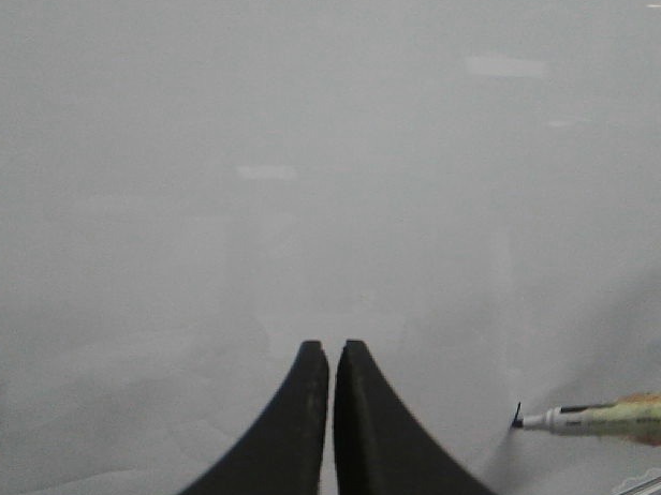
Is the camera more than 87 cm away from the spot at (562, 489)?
nope

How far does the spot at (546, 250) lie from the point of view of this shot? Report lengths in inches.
10.6 in

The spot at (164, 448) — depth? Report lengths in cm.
21.1 cm

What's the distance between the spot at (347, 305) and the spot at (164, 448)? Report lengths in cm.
9.1 cm

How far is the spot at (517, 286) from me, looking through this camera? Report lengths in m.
0.265 m

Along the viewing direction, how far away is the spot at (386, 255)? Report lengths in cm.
23.1 cm

